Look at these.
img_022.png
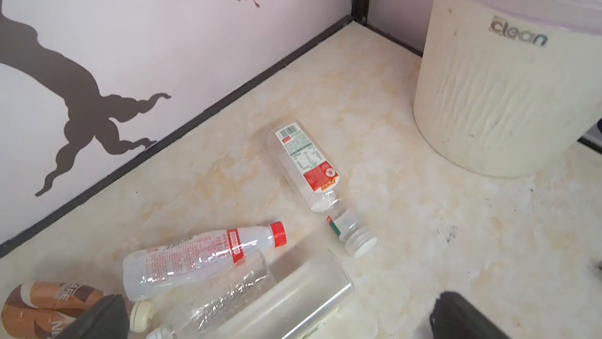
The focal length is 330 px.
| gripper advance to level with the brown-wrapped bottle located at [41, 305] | 8 inches |
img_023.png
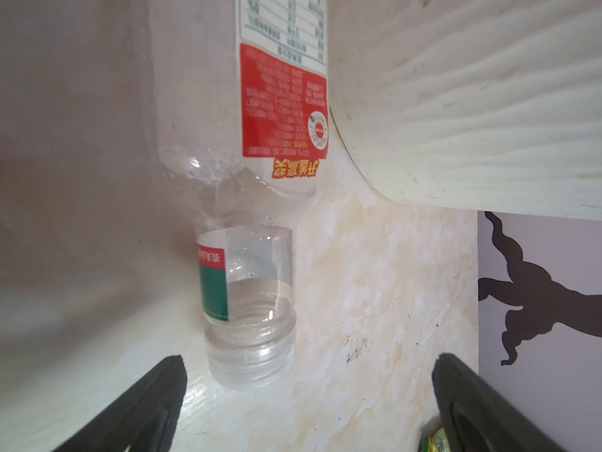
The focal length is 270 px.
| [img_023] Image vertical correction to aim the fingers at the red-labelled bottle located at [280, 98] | up |
